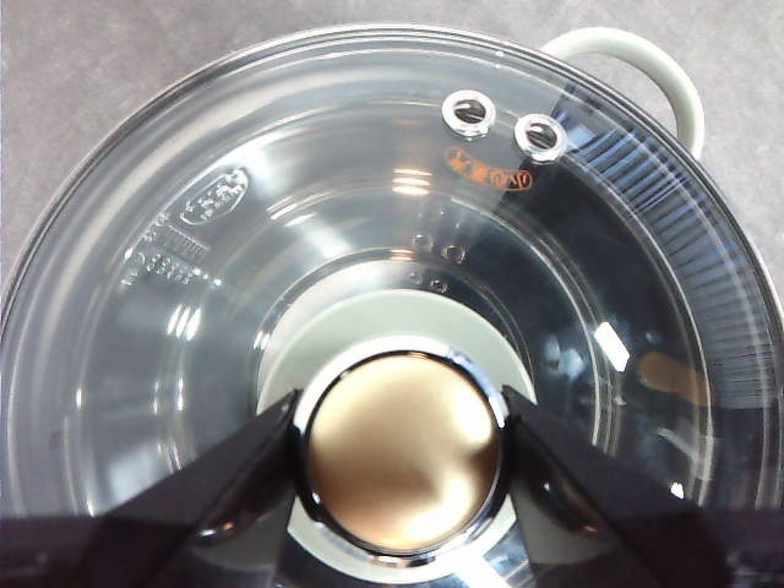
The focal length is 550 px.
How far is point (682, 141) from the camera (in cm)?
20.8
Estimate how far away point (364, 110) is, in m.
0.175
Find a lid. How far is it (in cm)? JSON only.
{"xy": [309, 202], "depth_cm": 18.1}
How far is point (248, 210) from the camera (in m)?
0.175
